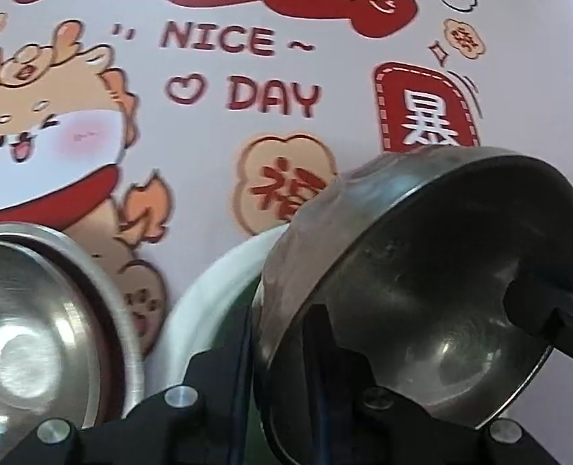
**How far is the spot at (485, 416) from where the picture was taken? Roughly is fine. Tell me briefly.**
The spot at (485, 416) lies at roughly 145mm from the camera.

**Say the depth of the spot at (448, 215). Roughly is fine. Answer in a sentence.**
From the viewpoint of this photo, the spot at (448, 215) is 131mm away.

**Estimate the distance that separates the spot at (135, 119) and the spot at (390, 121). Roughly is fine. Answer in a sentence.**
The Euclidean distance from the spot at (135, 119) to the spot at (390, 121) measures 195mm.

**Which sits further from the lens, the spot at (213, 96) or the spot at (415, 370)? Answer in a sentence.**
Ranking the spot at (415, 370) and the spot at (213, 96) by depth, the farther comes out as the spot at (213, 96).

**What's the camera depth reading for the spot at (135, 119)? Roughly is fine. Answer in a sentence.**
The camera sees the spot at (135, 119) at a depth of 277mm.

